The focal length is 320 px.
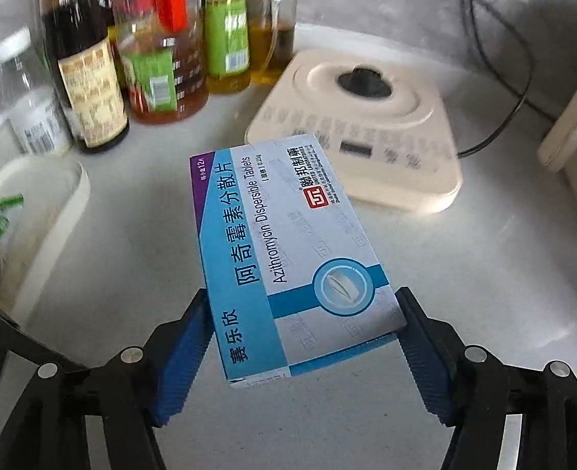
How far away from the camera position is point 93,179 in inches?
9.14

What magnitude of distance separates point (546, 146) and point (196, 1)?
38.1cm

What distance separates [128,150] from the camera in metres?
0.255

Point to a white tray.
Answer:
(27, 233)

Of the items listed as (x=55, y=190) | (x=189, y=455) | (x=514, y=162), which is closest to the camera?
(x=189, y=455)

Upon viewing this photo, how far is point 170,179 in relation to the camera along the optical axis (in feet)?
0.771

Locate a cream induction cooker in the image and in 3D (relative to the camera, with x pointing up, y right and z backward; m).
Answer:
(364, 141), at (0.072, 0.059, -0.231)

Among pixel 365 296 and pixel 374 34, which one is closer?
pixel 365 296

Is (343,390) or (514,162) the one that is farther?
(514,162)

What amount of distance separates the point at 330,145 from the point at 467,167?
14.8 centimetres

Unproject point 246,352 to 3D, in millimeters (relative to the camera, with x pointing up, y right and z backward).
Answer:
(-36, -13, -92)

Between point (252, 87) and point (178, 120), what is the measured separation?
9.8cm

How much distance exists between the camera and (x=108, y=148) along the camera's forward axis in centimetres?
25.0

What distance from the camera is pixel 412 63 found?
32.3 centimetres

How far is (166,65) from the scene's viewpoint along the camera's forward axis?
0.746ft

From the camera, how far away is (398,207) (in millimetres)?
229

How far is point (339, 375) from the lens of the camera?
158mm

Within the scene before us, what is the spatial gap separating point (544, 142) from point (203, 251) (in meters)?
0.353

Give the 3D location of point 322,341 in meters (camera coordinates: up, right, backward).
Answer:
(-0.033, 0.010, -0.095)
